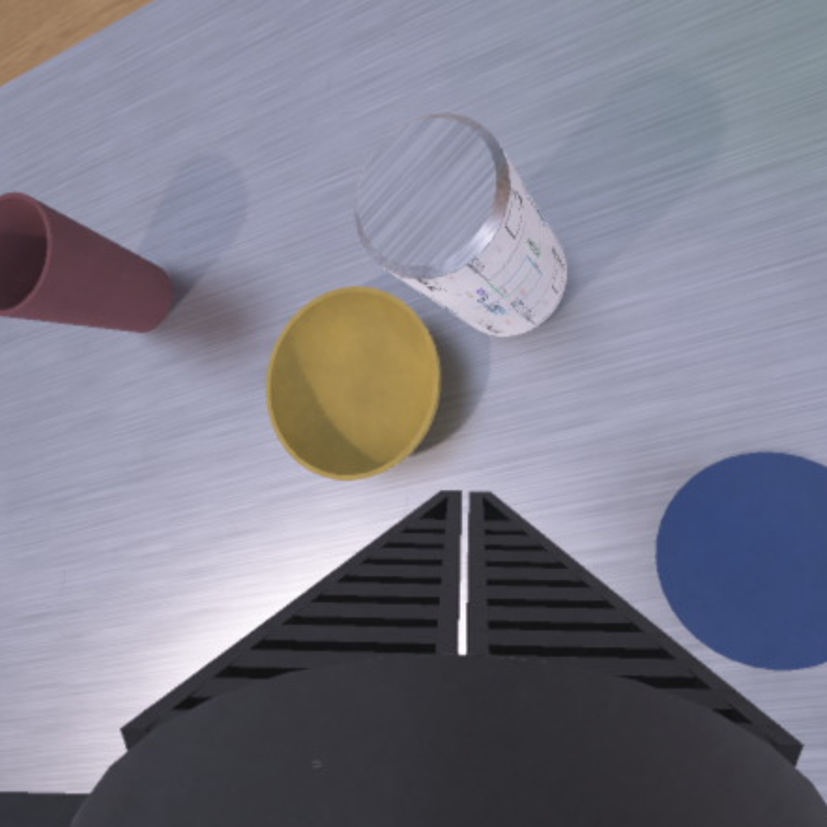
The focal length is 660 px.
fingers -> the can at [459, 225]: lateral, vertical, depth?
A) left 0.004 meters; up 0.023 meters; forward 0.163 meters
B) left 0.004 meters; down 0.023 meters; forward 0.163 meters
A

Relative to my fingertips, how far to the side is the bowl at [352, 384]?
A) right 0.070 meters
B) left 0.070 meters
B

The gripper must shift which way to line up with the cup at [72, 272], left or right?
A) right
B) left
B

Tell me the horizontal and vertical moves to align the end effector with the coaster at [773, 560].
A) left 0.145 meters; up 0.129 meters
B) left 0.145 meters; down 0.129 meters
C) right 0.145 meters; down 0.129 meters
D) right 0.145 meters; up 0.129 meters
C

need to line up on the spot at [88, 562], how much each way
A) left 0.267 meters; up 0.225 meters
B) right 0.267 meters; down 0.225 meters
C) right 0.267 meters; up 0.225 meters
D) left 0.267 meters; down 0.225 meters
D

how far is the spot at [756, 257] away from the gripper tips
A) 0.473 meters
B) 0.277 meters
B

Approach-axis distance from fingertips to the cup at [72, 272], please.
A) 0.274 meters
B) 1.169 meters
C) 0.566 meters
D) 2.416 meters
A

